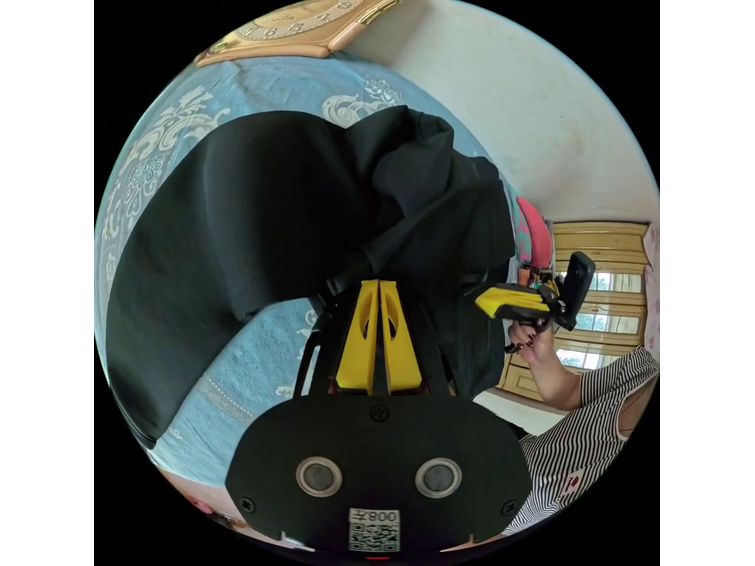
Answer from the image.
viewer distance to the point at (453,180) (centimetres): 22
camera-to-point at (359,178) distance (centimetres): 17
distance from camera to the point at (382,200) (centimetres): 20
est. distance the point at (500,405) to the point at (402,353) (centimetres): 242
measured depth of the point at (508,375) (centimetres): 138
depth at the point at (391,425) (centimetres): 4
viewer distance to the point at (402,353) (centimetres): 7
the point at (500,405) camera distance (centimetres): 135
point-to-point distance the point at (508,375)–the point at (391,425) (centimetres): 224
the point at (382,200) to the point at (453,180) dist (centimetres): 13
